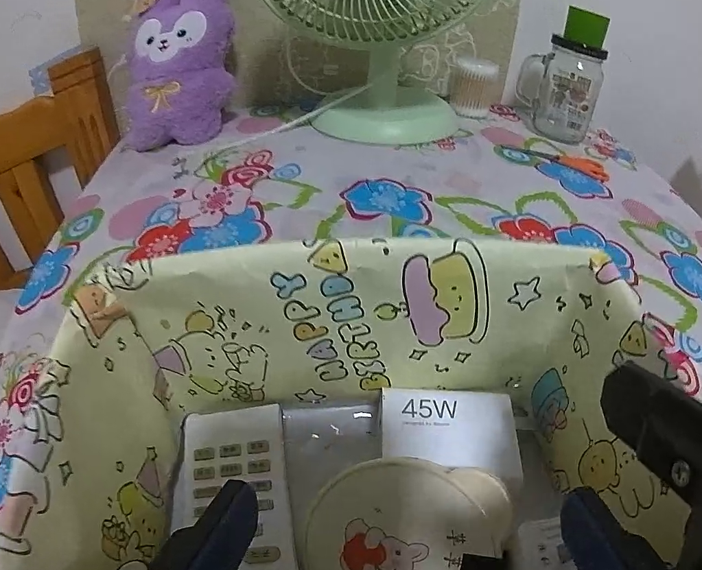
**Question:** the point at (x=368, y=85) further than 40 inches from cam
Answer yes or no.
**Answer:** no

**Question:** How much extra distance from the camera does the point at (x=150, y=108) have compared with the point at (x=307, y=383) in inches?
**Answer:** 9.8 inches

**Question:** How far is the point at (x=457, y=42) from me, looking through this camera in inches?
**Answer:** 20.3 inches

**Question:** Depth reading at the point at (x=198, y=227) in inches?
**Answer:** 12.8 inches

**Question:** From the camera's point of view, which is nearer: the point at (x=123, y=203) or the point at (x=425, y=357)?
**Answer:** the point at (x=425, y=357)

